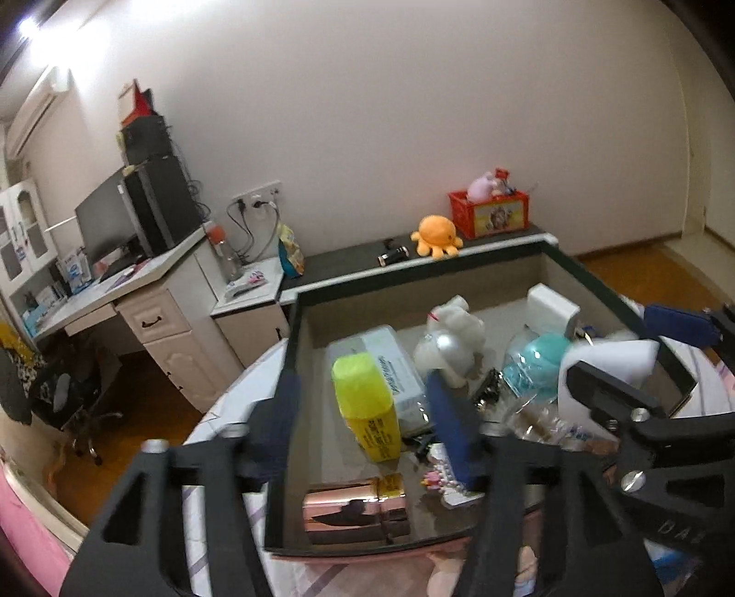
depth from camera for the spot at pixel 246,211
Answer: ~1.176 m
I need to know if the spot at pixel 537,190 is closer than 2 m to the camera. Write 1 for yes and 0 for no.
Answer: 1
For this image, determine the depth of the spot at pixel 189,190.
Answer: ~1.041 m
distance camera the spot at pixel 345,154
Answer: ~1.102 m
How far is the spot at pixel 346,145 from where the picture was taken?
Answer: ~1.079 m
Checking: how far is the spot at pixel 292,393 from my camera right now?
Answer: ~0.099 m
